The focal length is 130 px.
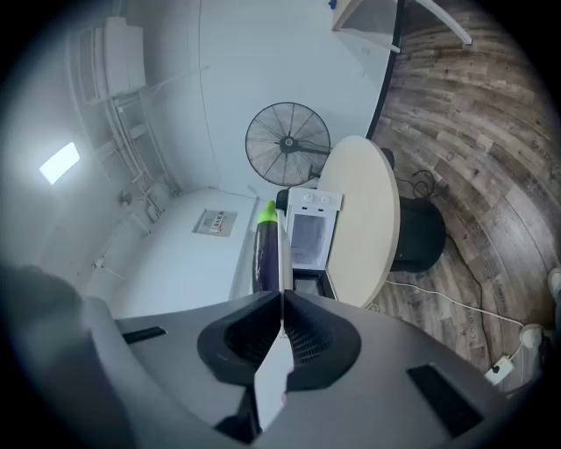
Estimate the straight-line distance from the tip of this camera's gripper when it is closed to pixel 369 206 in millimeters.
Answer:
427

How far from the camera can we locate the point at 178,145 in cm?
149.4

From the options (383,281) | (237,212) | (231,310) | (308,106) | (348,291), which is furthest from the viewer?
(237,212)

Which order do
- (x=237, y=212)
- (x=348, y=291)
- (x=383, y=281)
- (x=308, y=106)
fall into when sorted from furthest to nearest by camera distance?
(x=237, y=212) → (x=308, y=106) → (x=348, y=291) → (x=383, y=281)

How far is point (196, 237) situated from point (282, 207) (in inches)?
48.36

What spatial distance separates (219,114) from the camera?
1247 millimetres

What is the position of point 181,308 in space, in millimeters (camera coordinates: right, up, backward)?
(-1003, -816, -990)

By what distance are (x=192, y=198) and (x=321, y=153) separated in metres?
2.077

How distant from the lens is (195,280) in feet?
3.912

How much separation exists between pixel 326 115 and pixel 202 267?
2174 mm

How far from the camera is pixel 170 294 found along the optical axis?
104.8 centimetres

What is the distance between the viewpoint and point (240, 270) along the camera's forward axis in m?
1.466

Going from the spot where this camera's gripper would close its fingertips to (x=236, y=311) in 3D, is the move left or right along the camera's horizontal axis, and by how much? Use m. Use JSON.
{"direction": "left", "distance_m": 0.021}

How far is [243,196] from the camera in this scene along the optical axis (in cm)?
205.7

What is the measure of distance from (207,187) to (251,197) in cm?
85.5

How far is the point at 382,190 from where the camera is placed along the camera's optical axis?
327 millimetres

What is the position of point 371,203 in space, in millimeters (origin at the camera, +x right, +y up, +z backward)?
(286, 74, -384)

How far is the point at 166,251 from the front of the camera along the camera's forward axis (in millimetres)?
1340

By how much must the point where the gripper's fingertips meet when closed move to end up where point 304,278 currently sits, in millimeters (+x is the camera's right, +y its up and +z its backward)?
(117, -225, -558)

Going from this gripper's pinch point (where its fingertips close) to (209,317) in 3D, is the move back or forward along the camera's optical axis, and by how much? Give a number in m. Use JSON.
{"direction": "back", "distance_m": 0.048}

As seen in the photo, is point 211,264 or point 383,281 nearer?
point 383,281

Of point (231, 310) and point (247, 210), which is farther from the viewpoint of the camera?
point (247, 210)

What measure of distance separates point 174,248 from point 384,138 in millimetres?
2885

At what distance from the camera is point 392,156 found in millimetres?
1110

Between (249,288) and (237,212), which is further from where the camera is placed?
(237,212)

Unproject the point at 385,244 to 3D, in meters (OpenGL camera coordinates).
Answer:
(0.272, -0.050, -0.303)

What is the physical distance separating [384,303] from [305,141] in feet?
5.404
